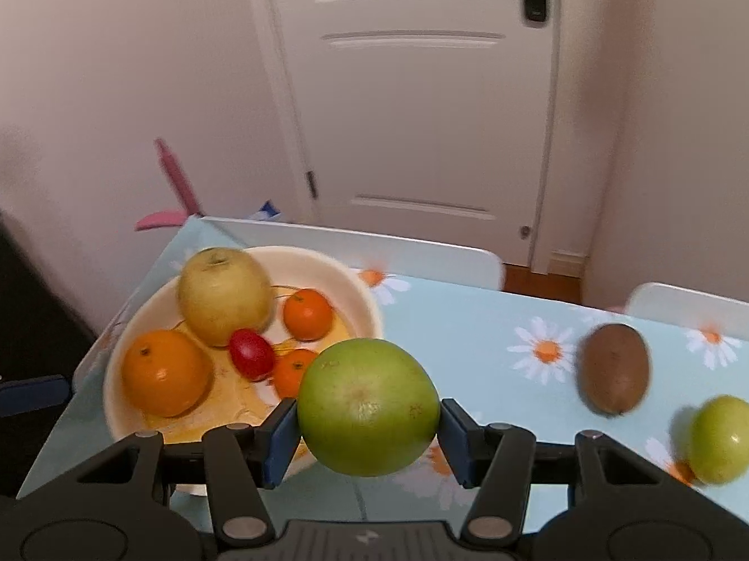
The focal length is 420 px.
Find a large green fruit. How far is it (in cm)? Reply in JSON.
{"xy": [367, 404], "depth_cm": 11.8}
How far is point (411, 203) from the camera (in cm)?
133.4
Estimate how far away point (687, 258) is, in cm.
48.6
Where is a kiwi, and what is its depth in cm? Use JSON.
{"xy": [613, 356], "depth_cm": 23.0}
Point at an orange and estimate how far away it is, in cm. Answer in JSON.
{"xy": [165, 371], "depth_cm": 24.0}
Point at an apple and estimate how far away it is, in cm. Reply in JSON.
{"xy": [252, 356], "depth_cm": 26.3}
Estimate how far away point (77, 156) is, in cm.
61.6
